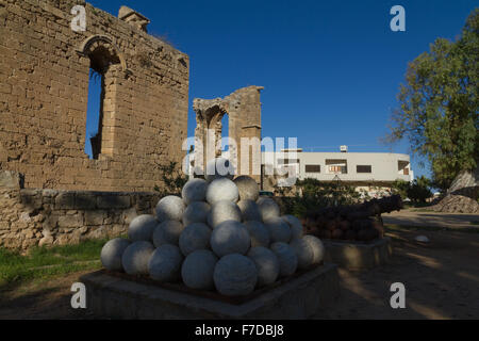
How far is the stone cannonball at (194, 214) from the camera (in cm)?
284.4
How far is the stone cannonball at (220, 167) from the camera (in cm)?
337.5
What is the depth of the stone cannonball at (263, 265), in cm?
249.0
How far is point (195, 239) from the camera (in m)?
2.598
